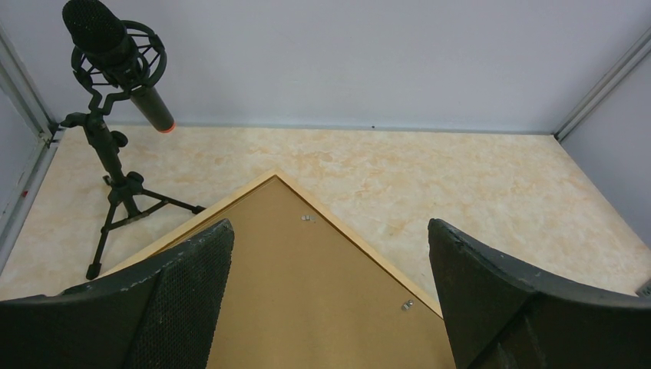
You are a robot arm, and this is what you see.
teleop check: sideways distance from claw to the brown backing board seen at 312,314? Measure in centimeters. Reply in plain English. About 2.5 cm left.
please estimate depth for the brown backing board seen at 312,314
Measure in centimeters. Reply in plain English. It's roughly 45.2 cm from the lens.
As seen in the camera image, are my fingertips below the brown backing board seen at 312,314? No.
